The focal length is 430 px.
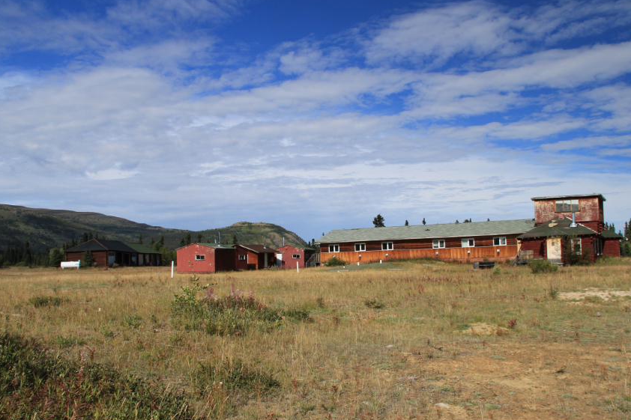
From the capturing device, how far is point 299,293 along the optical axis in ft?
56.7

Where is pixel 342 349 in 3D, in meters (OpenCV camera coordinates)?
(0.54, 2.74, 8.40)

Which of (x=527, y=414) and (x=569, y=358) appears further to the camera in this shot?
(x=569, y=358)

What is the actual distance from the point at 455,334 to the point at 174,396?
6689mm

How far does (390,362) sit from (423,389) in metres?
1.43

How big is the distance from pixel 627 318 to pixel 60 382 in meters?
12.2

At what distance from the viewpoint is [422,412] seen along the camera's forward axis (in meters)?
5.21

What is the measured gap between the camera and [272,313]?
11626 millimetres

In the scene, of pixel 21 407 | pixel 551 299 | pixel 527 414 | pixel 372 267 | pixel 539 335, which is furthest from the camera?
pixel 372 267

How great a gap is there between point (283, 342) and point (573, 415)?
530 cm

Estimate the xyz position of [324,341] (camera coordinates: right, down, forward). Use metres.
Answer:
(0.20, 2.73, 8.87)

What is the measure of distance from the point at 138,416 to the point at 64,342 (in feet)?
14.7

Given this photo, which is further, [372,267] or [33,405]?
[372,267]

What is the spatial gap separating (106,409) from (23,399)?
0.92 m

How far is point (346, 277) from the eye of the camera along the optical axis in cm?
2642

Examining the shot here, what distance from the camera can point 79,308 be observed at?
12.4 metres

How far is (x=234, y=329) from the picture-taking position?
9447 mm

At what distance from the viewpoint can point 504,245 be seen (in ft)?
157

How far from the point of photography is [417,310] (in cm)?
1327

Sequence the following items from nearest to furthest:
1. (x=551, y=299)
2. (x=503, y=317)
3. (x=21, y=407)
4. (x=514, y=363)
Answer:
(x=21, y=407)
(x=514, y=363)
(x=503, y=317)
(x=551, y=299)

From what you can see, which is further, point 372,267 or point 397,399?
point 372,267

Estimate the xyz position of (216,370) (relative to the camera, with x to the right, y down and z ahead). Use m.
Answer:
(-1.43, 2.34, 6.32)

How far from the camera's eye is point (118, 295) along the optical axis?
16.6 meters
